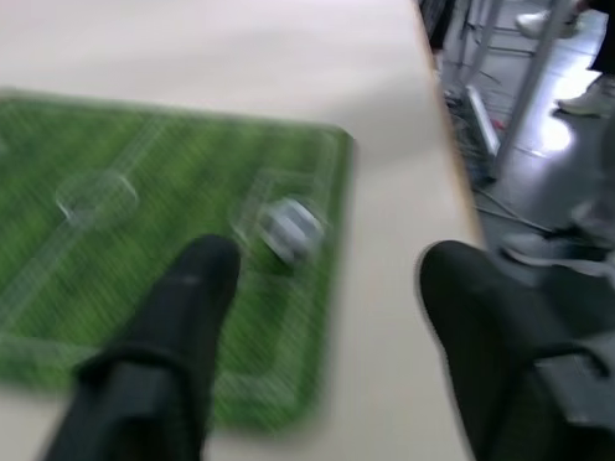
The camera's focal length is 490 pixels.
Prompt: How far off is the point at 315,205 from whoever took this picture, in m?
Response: Approximately 0.239 m.

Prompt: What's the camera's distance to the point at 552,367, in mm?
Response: Approximately 75 mm.

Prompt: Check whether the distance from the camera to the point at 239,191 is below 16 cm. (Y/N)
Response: N.

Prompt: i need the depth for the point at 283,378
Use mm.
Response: Approximately 160 mm.

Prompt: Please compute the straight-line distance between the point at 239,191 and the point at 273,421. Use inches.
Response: Approximately 5.1 in.

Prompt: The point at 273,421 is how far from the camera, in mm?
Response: Approximately 148 mm.

